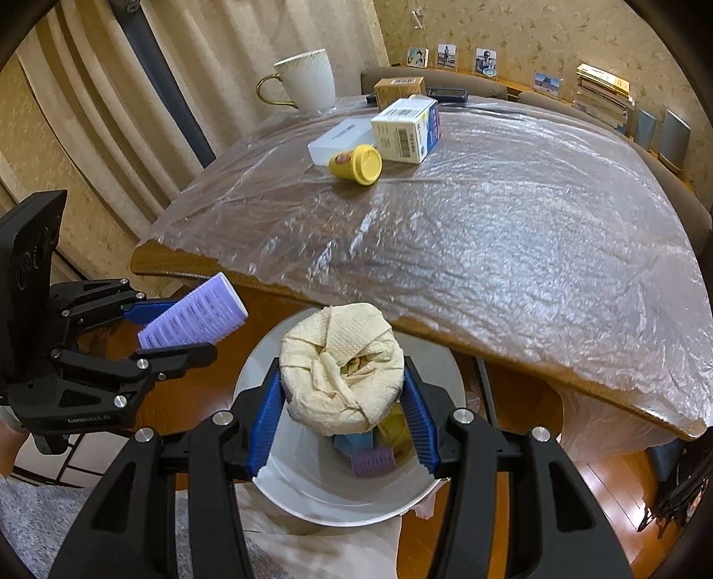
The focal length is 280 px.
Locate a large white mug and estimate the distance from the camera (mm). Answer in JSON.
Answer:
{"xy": [308, 80], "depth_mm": 335}

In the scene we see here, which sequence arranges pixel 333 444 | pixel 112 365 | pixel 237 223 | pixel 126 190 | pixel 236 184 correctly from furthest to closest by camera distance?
pixel 126 190
pixel 333 444
pixel 236 184
pixel 237 223
pixel 112 365

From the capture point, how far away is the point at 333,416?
0.10m

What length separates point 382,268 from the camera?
177 millimetres

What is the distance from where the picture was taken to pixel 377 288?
0.17 meters

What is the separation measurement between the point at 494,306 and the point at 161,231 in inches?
15.07

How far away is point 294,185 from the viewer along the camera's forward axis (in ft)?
0.86

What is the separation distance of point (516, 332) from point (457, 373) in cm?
15.4

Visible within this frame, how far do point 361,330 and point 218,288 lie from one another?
0.303ft

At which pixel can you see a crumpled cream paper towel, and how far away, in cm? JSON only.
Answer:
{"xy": [343, 373], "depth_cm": 11.1}

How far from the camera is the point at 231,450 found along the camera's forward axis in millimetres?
65

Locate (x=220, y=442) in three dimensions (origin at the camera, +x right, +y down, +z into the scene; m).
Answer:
(-0.034, 0.039, 0.064)

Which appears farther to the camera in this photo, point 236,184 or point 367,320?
point 236,184

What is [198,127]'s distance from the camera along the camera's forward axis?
0.99 m

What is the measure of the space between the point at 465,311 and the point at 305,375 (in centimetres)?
9.7

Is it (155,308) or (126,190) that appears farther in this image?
(126,190)

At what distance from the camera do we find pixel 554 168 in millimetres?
192

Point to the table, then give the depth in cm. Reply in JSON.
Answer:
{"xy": [491, 222], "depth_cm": 17.5}

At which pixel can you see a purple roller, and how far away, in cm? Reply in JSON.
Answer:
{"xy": [373, 463], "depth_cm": 40.1}

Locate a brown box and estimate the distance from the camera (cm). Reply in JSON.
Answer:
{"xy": [399, 88], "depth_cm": 25.4}

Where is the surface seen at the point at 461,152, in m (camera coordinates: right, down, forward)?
(0.121, -0.151, 0.233)

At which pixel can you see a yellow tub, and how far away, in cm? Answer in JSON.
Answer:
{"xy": [356, 166], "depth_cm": 21.2}

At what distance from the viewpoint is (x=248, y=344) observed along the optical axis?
1.26 meters
